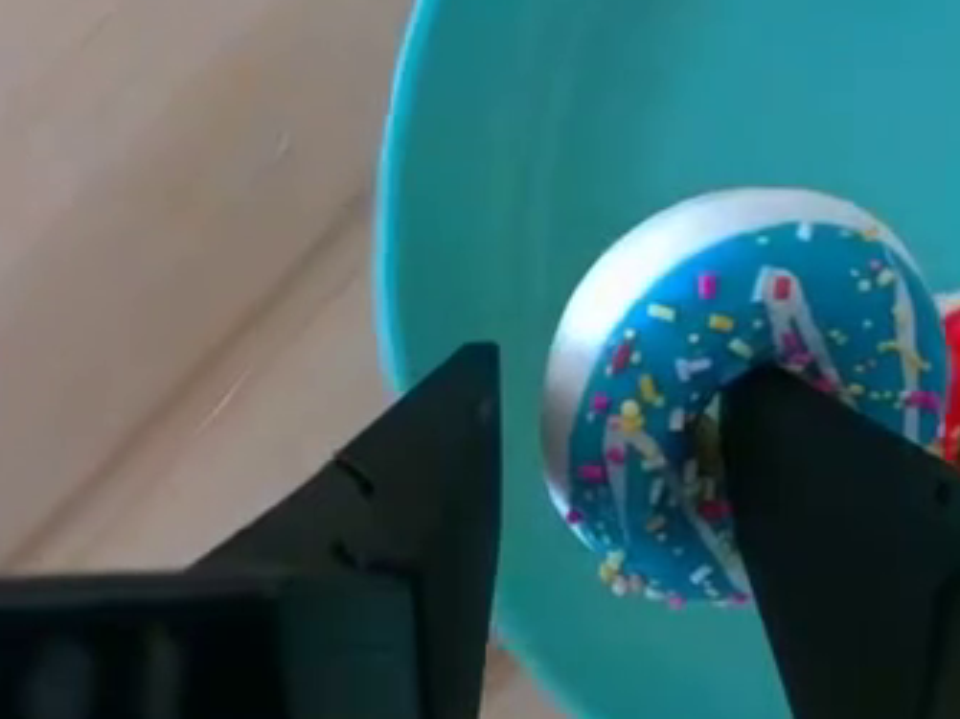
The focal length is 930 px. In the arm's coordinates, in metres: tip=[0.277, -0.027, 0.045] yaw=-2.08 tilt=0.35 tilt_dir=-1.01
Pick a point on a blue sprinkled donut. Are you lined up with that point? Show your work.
Blue sprinkled donut: at (763, 289)
Going straight down, the gripper lands at: (625, 390)
Offset right in the image ≈ 0.013 m
Offset up in the image ≈ 0.013 m
Image right, in the arm's axes = (cos(yaw), sin(yaw)) = (cos(-2.08), sin(-2.08)) = (-0.487, -0.873)
Image up, in the arm's axes = (-sin(yaw), cos(yaw)) = (0.873, -0.487)
Move = offset right × image right + offset up × image up = 0.013 × (-0.487, -0.873) + 0.013 × (0.873, -0.487) = (0.005, -0.018) m
New position = tip + move = (0.277, -0.027) + (0.005, -0.018) = (0.282, -0.045) m
Length of the move = √(0.005² + (-0.018)²) = 0.019 m
Lined up (within 0.02 m)? 0.019 < 0.02, so yes
